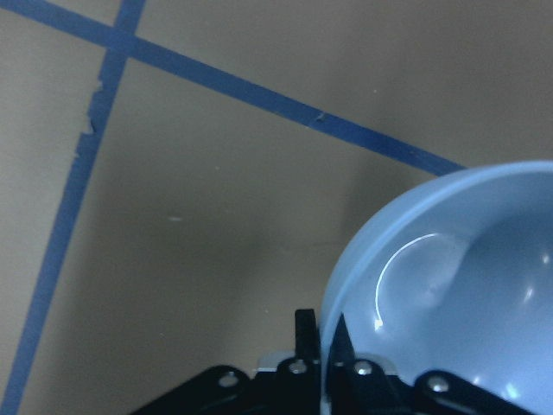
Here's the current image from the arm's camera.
Query: How far is the spot at (x=167, y=305) from where the picture was taken? Round it.
Result: 23 centimetres.
Query: I want to know how far the spot at (x=218, y=109) is from the camera. Round it.
Result: 20 centimetres.
Query: Judging from the image, how far is the spot at (x=6, y=250) from the spot at (x=167, y=305)? Round it.
Result: 9 centimetres.
Query: Estimate how far from the lens the spot at (x=204, y=263) is. Round it.
Result: 22 centimetres.
Query: What is the direct line distance between the spot at (x=296, y=191) and the spot at (x=204, y=263)? Round it.
Result: 7 centimetres.
Query: How far apart are the spot at (x=518, y=118) and the spot at (x=115, y=233) in real space, point to point? Round it.
Result: 23 centimetres.
Query: What distance is the spot at (x=6, y=250) from the camera at? Round it.
Result: 21 centimetres.
